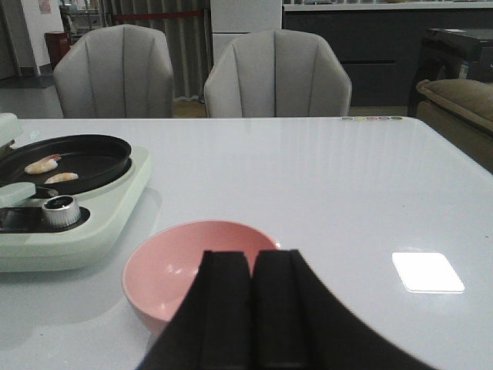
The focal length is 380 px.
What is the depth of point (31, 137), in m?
0.806
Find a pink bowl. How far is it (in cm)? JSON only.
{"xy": [159, 271], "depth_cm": 34.2}
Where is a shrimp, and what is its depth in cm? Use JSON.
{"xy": [47, 163], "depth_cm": 52.0}
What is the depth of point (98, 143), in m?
0.564
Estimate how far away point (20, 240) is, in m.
0.359
